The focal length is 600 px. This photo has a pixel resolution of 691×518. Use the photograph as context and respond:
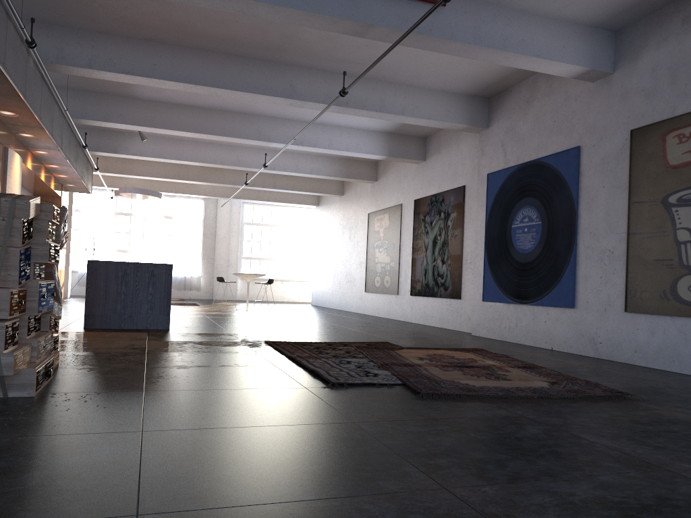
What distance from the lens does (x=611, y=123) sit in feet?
23.8

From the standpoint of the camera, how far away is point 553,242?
8.17m

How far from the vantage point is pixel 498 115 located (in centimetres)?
969

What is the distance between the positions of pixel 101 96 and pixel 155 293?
424 centimetres

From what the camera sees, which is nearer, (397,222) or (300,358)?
(300,358)

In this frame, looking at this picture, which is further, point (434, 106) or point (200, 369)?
point (434, 106)

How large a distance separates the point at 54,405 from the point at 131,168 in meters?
14.0

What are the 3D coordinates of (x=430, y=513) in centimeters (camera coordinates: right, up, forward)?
(20, -82, 203)

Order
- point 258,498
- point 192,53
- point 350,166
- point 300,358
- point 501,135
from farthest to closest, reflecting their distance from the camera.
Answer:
1. point 350,166
2. point 501,135
3. point 192,53
4. point 300,358
5. point 258,498

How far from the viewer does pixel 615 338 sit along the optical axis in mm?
7019

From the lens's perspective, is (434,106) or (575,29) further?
(434,106)

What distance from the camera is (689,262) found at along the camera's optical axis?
20.0ft

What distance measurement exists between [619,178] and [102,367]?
19.4ft

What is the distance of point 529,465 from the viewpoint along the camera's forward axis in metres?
2.65

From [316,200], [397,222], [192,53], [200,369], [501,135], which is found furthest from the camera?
[316,200]

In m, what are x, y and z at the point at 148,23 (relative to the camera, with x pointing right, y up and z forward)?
(-2.82, 3.15, 7.59)

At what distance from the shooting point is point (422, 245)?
1271 cm

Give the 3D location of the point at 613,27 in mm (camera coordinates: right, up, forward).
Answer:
(2895, 2923, 7133)

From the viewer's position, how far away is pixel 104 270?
27.7 feet

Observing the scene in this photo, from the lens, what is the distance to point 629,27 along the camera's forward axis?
705 cm

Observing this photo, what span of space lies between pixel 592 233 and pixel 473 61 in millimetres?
2948

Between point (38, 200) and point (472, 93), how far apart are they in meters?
7.34

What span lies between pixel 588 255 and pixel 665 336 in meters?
1.52
